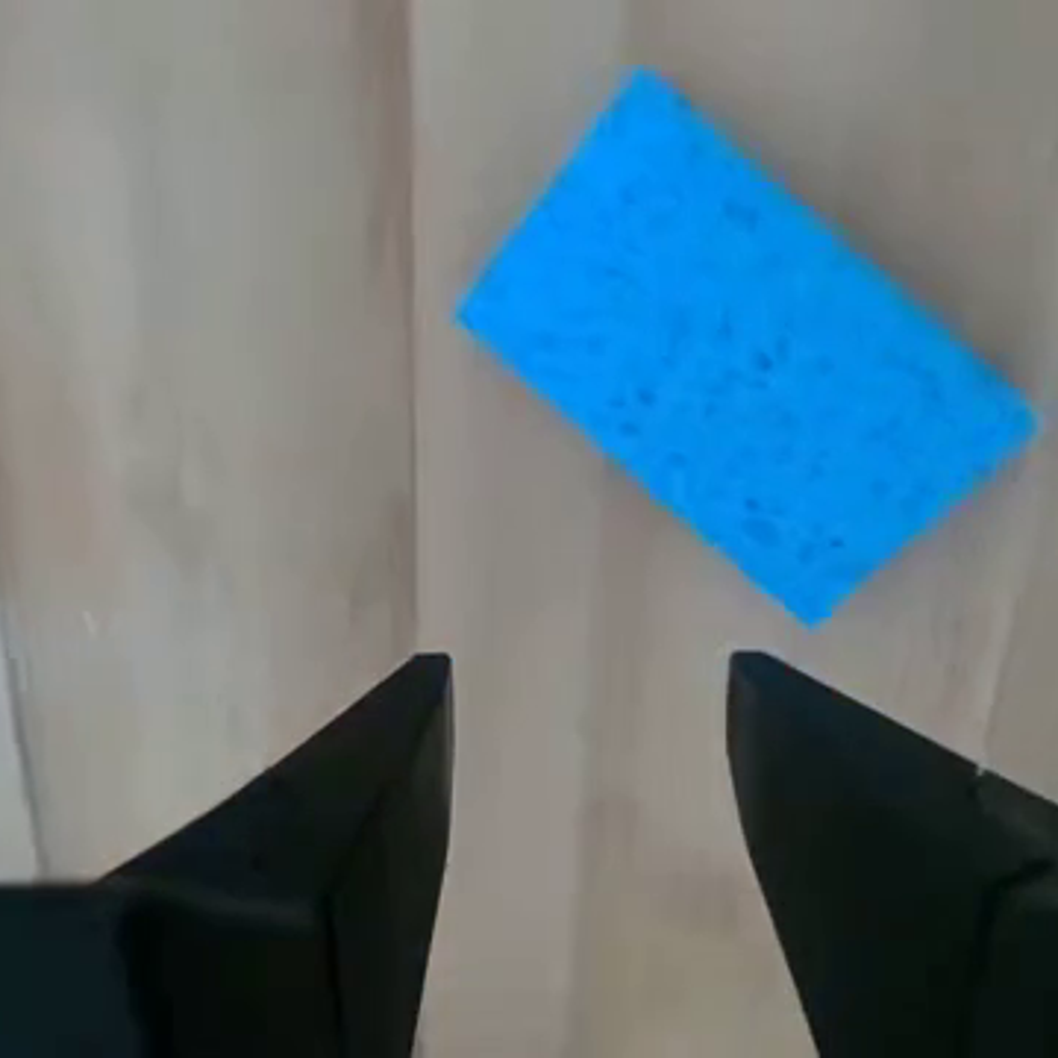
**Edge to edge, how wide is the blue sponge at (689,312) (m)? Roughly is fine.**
0.06

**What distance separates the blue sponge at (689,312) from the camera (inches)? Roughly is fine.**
8

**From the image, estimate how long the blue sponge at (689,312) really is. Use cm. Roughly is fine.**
10

